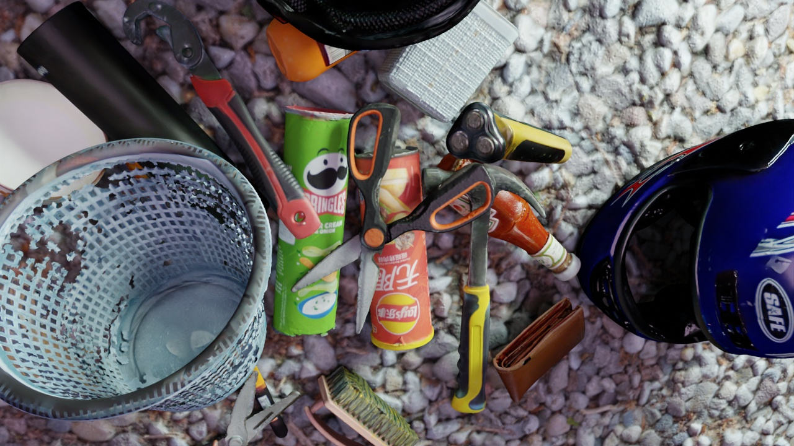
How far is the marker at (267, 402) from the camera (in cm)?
66.2
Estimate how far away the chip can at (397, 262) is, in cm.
61.7
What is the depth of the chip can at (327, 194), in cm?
59.2
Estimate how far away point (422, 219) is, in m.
0.541
